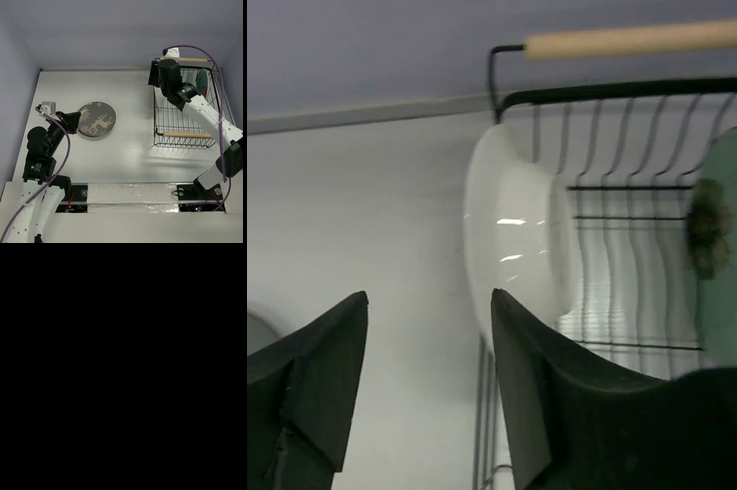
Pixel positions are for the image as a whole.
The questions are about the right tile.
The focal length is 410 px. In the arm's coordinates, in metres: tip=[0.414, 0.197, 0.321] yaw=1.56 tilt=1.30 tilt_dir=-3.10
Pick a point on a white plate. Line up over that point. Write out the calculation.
White plate: pixel (518, 246)
Going straight down, the gripper lands at: (496, 381)
Gap right in the picture ≈ 0.034 m
Gap up in the picture ≈ 0.065 m
Picture right, in the arm's axes = (cos(yaw), sin(yaw)) = (cos(1.56), sin(1.56)) = (0.011, 1.000)
Picture up, in the arm's axes = (-sin(yaw), cos(yaw)) = (-1.000, 0.011)
Move = gap right × picture right + gap up × picture up = 0.034 × (0.011, 1.000) + 0.065 × (-1.000, 0.011) = (-0.065, 0.035) m
Goal = tip + move = (0.414, 0.197) + (-0.065, 0.035) = (0.349, 0.232) m
Length of the move = √((-0.065)² + 0.035²) = 0.074 m
Already lined up (within 0.02 m)? 0.074 ≥ 0.02, so no
